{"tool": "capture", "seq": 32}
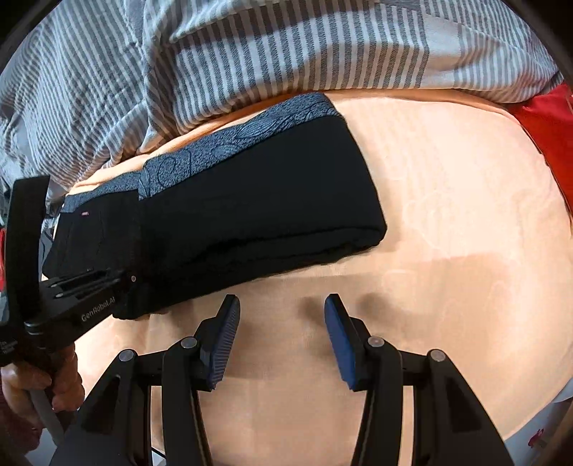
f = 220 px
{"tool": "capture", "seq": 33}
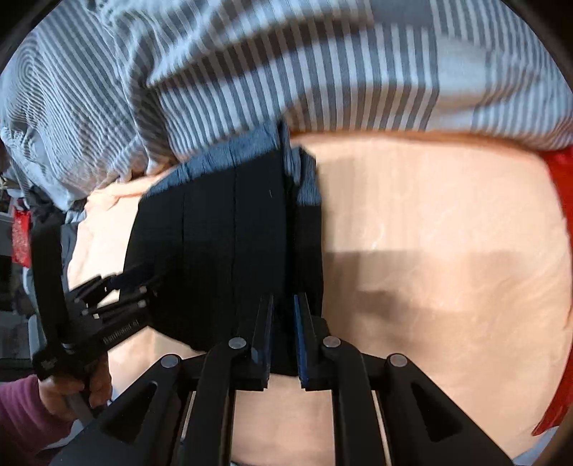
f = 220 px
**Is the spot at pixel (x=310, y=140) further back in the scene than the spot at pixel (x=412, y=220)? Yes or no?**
Yes.

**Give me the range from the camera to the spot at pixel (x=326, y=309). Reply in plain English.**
The distance between the lens and the spot at pixel (x=326, y=309) is 0.184 m.

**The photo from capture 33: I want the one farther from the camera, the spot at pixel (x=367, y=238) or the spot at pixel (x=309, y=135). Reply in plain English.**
Depth comparison of the spot at pixel (x=367, y=238) and the spot at pixel (x=309, y=135): the farther is the spot at pixel (x=309, y=135).

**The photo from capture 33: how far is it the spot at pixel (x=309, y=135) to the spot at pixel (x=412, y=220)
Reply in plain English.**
The direct distance between the spot at pixel (x=309, y=135) and the spot at pixel (x=412, y=220) works out to 0.142 m.

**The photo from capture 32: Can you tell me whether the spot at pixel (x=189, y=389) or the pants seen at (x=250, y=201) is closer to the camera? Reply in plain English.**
Weighing the spot at pixel (x=189, y=389) against the pants seen at (x=250, y=201) for camera distance, the nearer is the spot at pixel (x=189, y=389).

